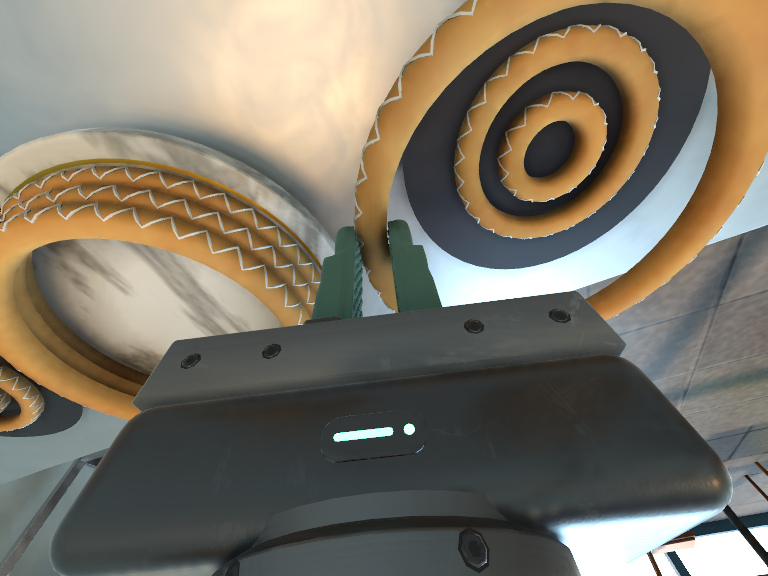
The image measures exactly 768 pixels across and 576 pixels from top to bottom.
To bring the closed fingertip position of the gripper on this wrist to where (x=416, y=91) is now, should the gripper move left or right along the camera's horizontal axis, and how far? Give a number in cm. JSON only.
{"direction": "right", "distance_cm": 1.8}

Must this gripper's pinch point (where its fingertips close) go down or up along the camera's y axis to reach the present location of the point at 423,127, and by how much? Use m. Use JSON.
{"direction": "up", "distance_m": 0.083}

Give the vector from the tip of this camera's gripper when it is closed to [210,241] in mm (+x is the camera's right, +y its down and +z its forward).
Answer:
(-87, 2, -4)

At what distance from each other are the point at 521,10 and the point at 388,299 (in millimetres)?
132

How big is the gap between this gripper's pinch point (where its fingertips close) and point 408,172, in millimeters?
85

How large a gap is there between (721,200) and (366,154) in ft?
0.583

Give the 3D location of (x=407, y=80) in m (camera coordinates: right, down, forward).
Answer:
(0.009, -0.077, 0.110)

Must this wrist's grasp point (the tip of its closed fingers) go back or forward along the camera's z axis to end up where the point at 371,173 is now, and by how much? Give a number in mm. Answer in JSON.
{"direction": "back", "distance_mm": 33}

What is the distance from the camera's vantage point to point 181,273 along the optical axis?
0.212 m

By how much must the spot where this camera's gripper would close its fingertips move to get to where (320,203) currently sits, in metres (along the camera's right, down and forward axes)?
(-0.045, -0.040, 0.071)

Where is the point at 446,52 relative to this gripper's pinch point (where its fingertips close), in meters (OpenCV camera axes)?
(0.028, -0.057, -0.057)

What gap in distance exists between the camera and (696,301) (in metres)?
1.429

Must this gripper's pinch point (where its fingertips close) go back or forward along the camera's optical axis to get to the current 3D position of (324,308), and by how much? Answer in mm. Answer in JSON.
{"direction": "back", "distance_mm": 58}

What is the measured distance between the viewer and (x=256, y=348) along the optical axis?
75 millimetres

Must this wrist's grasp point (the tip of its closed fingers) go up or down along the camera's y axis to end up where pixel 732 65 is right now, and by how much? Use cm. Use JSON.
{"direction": "up", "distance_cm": 6.0}

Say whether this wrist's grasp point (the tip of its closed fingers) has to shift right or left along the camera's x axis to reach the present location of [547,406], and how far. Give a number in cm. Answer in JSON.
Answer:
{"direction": "right", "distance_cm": 3.5}

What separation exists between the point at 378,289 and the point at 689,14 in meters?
0.163

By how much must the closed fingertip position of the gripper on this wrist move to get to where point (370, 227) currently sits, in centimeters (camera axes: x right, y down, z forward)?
(-0.1, -0.3, -1.8)

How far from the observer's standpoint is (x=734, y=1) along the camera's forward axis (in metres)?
0.100

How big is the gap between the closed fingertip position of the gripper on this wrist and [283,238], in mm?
67
